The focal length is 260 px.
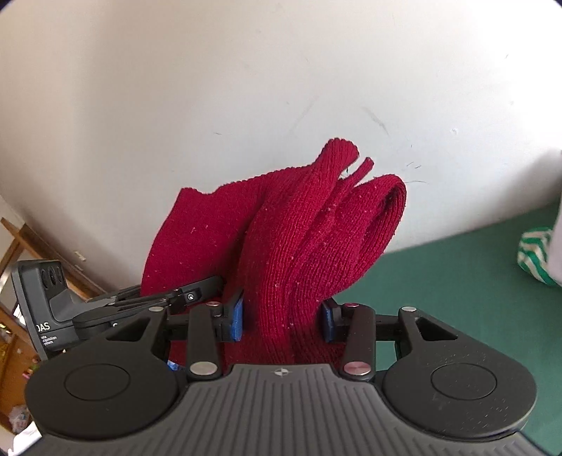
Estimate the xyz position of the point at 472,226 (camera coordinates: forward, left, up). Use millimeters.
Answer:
(313, -277, 8)

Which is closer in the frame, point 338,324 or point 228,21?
point 338,324

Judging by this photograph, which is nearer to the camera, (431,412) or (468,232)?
(431,412)

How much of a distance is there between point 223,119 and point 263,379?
1.098 ft

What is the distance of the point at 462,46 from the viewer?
15.7 centimetres

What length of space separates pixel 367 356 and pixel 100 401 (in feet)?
0.221

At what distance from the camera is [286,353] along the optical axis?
10.6 cm

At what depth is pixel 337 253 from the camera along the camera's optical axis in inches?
4.32

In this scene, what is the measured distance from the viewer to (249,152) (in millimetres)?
355

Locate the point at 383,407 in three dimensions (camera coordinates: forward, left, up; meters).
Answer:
(0.043, -0.021, -0.037)

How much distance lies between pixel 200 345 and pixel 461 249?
1.144 ft

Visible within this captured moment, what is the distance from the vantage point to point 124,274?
960 millimetres

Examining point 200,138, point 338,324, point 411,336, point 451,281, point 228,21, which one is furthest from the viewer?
point 200,138

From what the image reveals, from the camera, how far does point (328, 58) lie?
22.2 cm

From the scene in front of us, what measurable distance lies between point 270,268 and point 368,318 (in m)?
0.044

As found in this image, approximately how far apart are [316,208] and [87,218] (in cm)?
90.4

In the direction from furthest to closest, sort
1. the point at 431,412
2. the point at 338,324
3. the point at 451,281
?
the point at 451,281
the point at 338,324
the point at 431,412

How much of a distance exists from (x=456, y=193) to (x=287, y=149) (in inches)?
9.27

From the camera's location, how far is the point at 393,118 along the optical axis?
0.253 metres

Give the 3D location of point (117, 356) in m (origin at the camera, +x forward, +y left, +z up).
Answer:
(0.054, 0.045, -0.033)

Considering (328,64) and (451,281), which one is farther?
(451,281)

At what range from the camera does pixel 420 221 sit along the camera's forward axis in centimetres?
34.9
